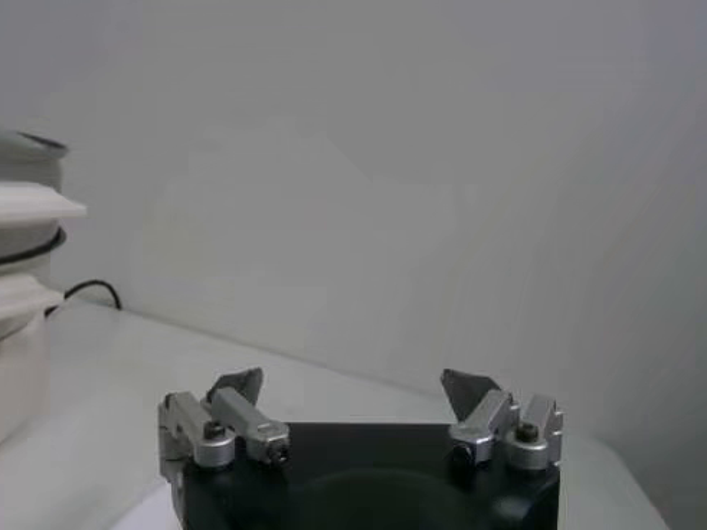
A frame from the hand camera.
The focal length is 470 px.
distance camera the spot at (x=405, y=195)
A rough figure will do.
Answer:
approximately 0.54 m
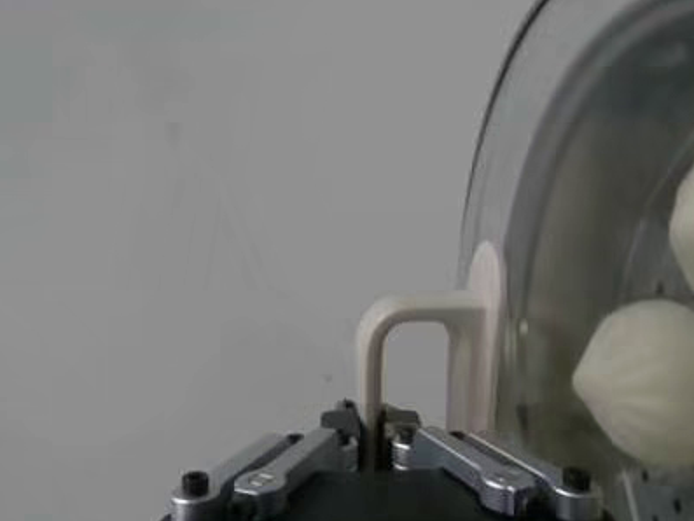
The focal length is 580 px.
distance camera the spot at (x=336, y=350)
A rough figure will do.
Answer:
approximately 0.53 m
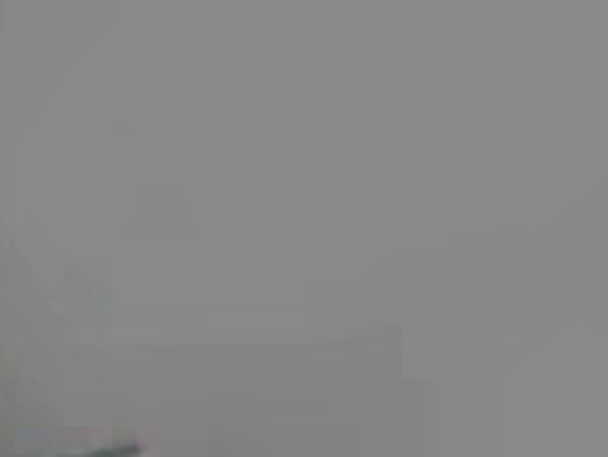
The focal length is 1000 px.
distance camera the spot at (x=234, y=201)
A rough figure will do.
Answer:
approximately 0.73 m
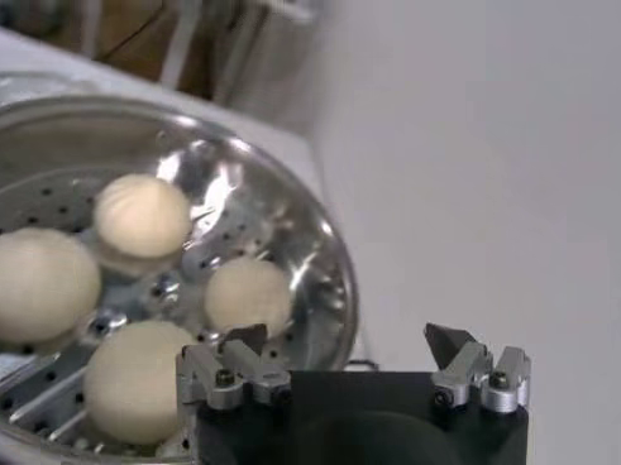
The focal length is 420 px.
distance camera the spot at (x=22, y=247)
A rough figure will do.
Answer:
approximately 0.26 m
